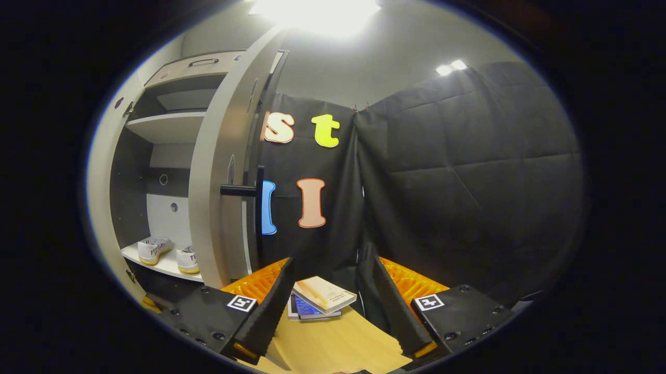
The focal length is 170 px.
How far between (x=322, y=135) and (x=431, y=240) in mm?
899

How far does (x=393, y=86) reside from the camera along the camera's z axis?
3.145ft

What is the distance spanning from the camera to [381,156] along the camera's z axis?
0.856 meters

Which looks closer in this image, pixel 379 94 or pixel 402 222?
pixel 402 222

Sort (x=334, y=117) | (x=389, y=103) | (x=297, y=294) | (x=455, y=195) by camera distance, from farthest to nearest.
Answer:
(x=334, y=117) > (x=389, y=103) > (x=297, y=294) > (x=455, y=195)

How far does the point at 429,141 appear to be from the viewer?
0.619 meters

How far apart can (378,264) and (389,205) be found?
72.2 centimetres

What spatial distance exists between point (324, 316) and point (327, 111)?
4.291 feet

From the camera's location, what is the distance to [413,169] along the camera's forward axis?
2.243 ft

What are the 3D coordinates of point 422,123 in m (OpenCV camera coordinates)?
(0.416, -0.365, 0.648)

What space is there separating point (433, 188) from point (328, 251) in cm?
72.9

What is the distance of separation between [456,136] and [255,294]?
76.7cm

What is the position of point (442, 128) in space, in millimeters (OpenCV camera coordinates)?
(467, -312, 563)

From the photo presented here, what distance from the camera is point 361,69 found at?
0.970 meters

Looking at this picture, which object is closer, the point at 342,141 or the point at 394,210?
the point at 394,210

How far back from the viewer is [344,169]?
1034 mm

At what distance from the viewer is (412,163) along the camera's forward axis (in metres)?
0.691

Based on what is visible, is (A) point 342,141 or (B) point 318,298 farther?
(A) point 342,141

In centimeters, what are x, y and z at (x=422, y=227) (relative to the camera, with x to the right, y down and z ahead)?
(38.1, 17.6, 63.0)

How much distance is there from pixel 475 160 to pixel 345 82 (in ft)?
3.702

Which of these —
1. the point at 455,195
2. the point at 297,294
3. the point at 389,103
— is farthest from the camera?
the point at 389,103

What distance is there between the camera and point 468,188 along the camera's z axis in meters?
0.467

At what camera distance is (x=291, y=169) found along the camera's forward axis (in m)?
0.902
